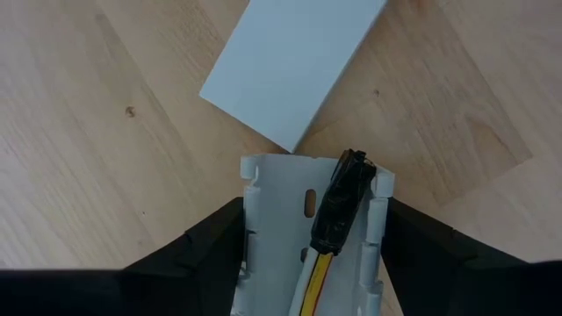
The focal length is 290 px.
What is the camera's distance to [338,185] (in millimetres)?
92

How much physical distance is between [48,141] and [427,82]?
18.9 cm

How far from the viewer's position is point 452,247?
0.065m

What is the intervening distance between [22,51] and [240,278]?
163mm

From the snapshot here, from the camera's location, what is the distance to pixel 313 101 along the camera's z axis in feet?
0.357

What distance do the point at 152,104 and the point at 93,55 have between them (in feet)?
0.130

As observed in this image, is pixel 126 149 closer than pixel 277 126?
No

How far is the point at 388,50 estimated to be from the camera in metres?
0.123

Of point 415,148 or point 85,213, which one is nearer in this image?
point 415,148

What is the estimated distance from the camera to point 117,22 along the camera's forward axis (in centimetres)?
13.7

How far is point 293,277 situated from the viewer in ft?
0.321

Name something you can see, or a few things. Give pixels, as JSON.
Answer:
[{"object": "cables", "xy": [318, 272]}]

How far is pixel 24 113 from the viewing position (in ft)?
0.487

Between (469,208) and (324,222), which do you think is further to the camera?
(469,208)

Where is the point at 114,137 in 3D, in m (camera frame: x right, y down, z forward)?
(-0.085, -0.012, 0.143)

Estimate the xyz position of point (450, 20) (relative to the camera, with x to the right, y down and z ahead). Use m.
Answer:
(0.070, -0.059, 0.118)

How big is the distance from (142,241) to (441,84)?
161 mm

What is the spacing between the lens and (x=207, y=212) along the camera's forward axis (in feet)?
0.458
